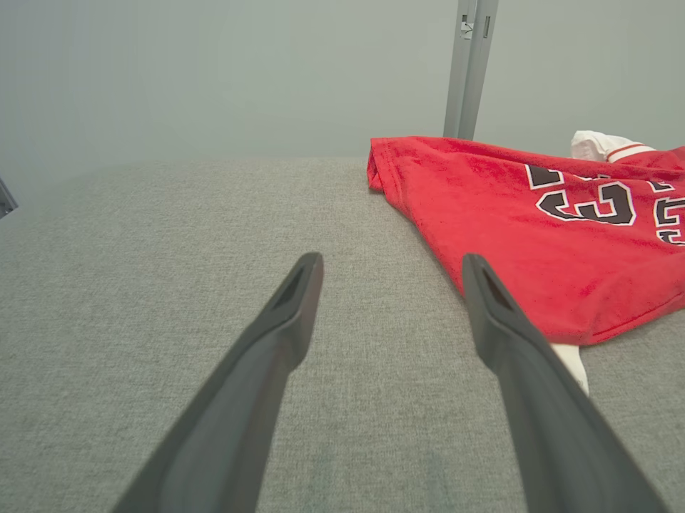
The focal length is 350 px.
which farther the spot at x=238, y=112 vs the hem at x=566, y=334:
The spot at x=238, y=112
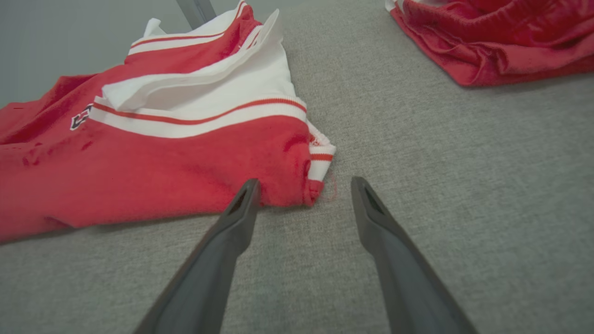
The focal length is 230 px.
which farther the jersey at x=153, y=157 vs the spot at x=390, y=247:
The jersey at x=153, y=157
